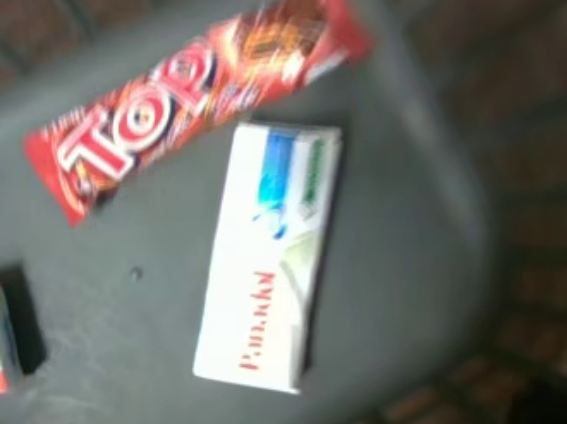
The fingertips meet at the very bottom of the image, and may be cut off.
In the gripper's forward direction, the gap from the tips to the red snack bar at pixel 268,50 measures 8.3 in.
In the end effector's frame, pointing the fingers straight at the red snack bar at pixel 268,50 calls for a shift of 0.5 in to the right and 0.8 in up.
